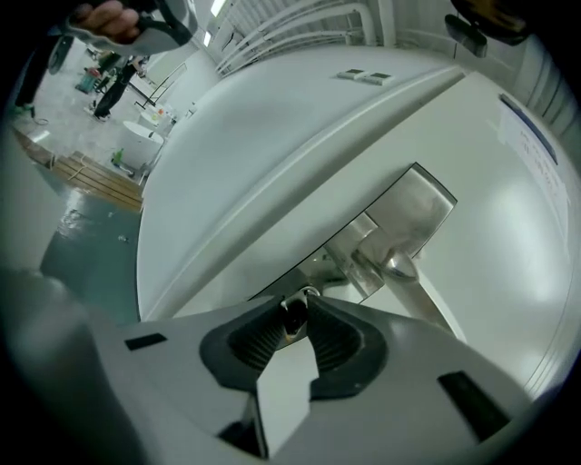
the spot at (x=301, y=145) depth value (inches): 10
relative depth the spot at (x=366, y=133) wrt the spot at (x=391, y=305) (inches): 3
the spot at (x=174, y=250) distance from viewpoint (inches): 13
